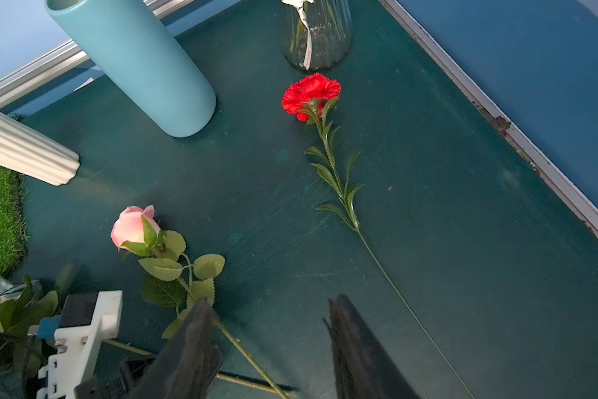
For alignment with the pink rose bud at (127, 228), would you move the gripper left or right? left
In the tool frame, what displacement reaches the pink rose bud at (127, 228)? left: 6.9 inches / down: 5.4 inches / forward: 8.3 inches
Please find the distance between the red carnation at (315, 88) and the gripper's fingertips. around 11.5 inches
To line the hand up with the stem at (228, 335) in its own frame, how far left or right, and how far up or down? left: 1.7 inches / down: 8.2 inches
